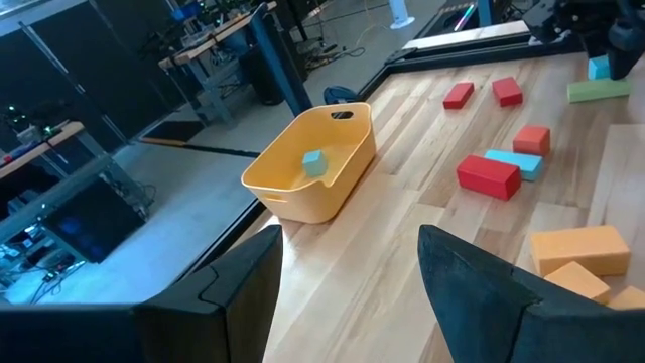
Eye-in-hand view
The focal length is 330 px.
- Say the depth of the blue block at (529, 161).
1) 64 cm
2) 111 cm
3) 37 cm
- 3) 37 cm
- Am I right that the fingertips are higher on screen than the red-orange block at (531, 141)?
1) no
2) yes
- 1) no
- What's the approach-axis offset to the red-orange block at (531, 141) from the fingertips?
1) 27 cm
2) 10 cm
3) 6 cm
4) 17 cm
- 1) 27 cm
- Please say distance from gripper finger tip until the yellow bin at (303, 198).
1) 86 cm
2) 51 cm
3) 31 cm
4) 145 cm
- 3) 31 cm
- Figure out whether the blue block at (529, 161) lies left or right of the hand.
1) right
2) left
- 1) right
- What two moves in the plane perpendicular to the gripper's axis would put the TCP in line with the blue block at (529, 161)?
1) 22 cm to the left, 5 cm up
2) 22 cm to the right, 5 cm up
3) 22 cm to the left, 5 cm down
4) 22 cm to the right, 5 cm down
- 4) 22 cm to the right, 5 cm down
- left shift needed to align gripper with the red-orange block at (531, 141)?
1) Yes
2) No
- 2) No
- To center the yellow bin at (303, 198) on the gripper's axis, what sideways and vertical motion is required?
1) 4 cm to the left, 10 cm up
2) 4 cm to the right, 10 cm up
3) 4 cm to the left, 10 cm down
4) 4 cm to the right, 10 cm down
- 3) 4 cm to the left, 10 cm down
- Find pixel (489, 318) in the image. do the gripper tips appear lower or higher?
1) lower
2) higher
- 2) higher
